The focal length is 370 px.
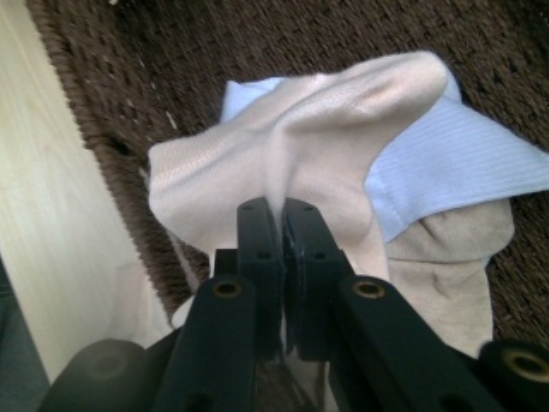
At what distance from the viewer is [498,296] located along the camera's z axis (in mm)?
233

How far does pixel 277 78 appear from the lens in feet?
0.811

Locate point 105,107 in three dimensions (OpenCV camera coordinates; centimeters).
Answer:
(-8.0, -4.7, 17.0)

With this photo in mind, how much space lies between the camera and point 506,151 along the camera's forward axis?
0.671 ft

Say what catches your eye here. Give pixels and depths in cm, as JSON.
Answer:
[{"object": "blue cloth", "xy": [469, 155], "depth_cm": 20.9}]

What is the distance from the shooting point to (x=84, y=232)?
0.858 feet

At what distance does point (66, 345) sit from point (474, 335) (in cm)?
26.2

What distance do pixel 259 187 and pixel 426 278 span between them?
0.447 feet

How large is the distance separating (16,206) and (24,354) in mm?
155

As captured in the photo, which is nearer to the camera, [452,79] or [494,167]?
[494,167]

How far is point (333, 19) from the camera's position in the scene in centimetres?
26.0

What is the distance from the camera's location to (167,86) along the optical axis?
0.869ft

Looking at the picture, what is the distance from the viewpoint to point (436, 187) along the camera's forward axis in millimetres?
210

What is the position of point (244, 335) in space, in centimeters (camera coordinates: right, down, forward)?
(-0.5, 2.1, 5.9)

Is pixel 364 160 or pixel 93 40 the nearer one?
pixel 364 160

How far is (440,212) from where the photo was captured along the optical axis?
0.206 m

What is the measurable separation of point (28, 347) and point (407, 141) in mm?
370

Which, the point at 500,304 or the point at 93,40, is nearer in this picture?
the point at 93,40
